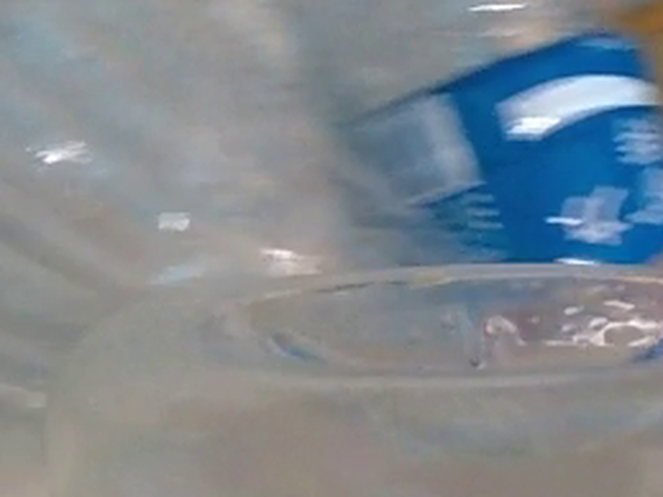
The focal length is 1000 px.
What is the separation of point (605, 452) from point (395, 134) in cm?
15.4

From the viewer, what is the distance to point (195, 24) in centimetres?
21.9

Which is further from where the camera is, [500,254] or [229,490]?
[500,254]

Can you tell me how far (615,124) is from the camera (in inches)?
7.43

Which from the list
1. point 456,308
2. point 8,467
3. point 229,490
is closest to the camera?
point 229,490

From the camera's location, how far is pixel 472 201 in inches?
7.45

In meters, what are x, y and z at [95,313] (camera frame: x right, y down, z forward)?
(-0.043, 0.012, 0.195)

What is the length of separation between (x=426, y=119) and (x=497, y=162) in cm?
1.6

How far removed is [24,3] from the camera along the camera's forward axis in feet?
0.658

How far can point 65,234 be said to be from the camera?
19.5 cm

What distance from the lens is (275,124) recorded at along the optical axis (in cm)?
22.5

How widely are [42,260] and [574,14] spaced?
0.171m

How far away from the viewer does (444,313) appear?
10.1 centimetres

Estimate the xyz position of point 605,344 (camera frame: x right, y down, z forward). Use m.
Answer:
(0.029, 0.010, 0.101)

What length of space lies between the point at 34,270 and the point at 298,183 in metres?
0.060

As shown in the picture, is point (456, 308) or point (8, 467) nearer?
point (456, 308)

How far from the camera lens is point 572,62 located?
0.188 m

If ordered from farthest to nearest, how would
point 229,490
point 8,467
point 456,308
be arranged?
point 8,467
point 456,308
point 229,490

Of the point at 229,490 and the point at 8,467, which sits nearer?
the point at 229,490

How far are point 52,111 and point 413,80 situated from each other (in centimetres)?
8.9

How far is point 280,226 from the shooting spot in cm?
22.0

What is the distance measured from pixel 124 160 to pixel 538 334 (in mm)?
123

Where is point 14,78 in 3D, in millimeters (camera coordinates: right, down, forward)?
(-58, -31, 197)
